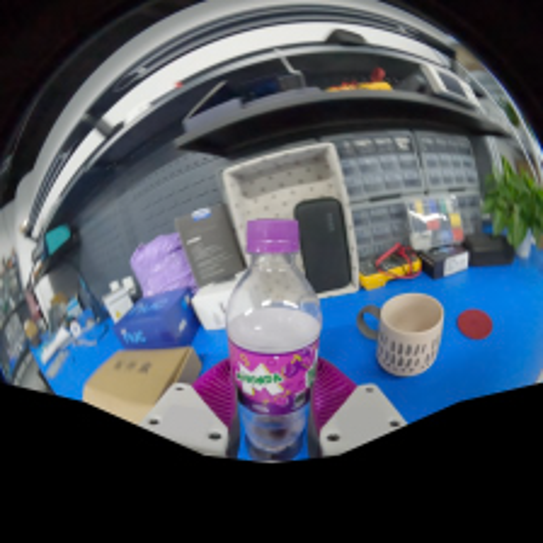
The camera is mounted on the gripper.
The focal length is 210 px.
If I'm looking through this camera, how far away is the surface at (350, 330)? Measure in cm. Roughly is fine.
36
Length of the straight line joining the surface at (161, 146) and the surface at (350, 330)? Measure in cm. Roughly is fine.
88
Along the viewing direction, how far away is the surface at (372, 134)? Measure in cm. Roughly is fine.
41
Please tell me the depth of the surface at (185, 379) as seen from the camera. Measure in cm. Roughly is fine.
30
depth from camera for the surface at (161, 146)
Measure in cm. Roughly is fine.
64
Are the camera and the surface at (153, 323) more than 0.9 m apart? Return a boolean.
False
